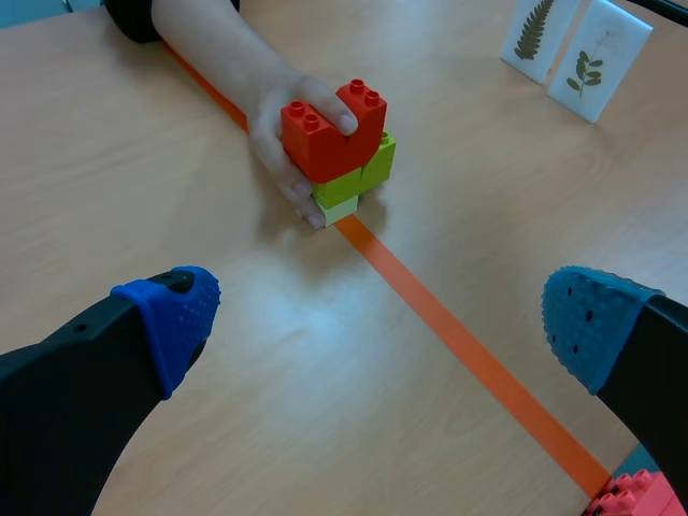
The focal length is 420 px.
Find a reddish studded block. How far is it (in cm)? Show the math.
Pixel: (314, 144)
Edges: (282, 110), (342, 174)
Size in pixels = sqrt((342 - 282)**2 + (174 - 110)**2) = 88 px
Real size ~ 5.6 cm
Depth = focal length * real size / size in pixels = 420 * 5.6 / 88 = 26.7 cm
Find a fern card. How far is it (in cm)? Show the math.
Pixel: (541, 22)
Edges: (511, 21), (561, 42)
Size in pixels = sqrt((561 - 511)**2 + (42 - 21)**2) = 54 px
Real size ~ 5.6 cm
Depth = focal length * real size / size in pixels = 420 * 5.6 / 54 = 43.6 cm
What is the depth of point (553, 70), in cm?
45.5
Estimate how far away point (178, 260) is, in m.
0.302
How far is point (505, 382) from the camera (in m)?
0.267
